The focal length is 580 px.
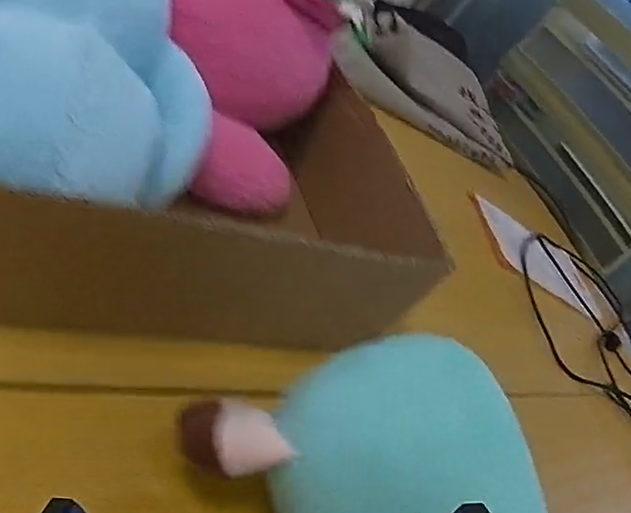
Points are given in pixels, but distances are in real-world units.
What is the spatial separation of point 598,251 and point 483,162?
8.43 inches

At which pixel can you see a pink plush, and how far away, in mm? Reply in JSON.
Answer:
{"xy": [253, 47], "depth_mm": 328}

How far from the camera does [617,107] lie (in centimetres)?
75.7

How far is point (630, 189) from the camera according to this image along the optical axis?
733 millimetres

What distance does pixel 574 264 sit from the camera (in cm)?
70.4

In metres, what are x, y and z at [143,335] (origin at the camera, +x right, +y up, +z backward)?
(-0.076, -0.034, -0.246)

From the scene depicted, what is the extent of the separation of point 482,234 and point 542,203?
0.967ft

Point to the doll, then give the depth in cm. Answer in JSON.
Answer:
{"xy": [395, 443], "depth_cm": 18.2}

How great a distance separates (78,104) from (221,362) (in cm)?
13.7

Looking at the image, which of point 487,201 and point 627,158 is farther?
point 627,158

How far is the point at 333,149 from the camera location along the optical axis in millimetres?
383

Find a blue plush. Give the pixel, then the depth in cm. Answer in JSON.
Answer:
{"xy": [18, 47], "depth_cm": 17.0}

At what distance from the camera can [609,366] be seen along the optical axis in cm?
55.7

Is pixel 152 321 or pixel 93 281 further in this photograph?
pixel 152 321

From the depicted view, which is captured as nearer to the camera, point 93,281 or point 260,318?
point 93,281

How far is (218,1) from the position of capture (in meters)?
0.316

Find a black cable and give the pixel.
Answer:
[583, 311]

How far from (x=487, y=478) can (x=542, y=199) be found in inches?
28.25

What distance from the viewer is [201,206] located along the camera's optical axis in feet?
1.063

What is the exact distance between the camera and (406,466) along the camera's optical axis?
180 mm

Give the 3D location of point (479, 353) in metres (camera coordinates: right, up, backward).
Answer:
(0.121, -0.068, -0.408)
